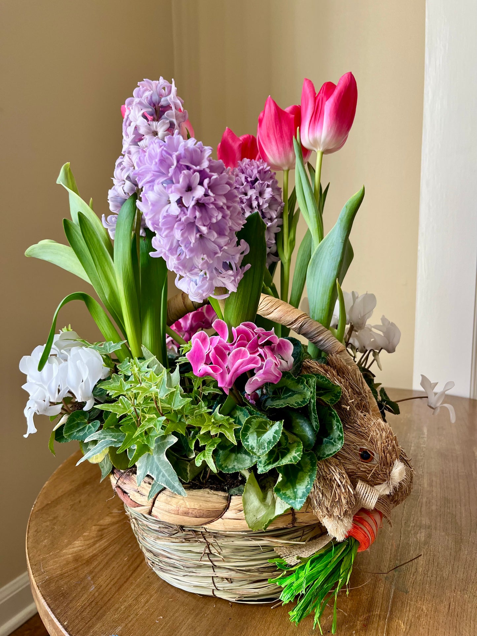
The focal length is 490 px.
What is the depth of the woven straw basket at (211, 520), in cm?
45.1
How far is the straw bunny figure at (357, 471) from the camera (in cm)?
43.9
